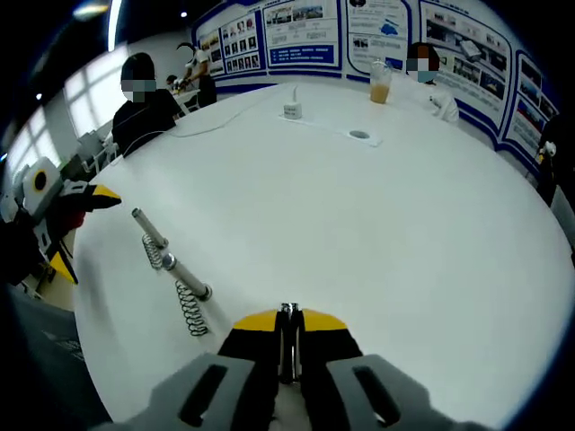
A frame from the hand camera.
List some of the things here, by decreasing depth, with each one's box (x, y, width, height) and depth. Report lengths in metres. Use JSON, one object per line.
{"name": "office chair", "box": [184, 93, 15, 19], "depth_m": 1.694}
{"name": "white power adapter", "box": [284, 86, 18, 33], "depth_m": 0.377}
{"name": "metal spring", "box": [142, 233, 20, 37], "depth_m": 0.172}
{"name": "silver metal cylinder", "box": [132, 207, 36, 42], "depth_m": 0.144}
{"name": "silver metal cylinder", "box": [162, 253, 50, 48], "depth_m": 0.138}
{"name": "metal spring", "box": [175, 280, 33, 57], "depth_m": 0.126}

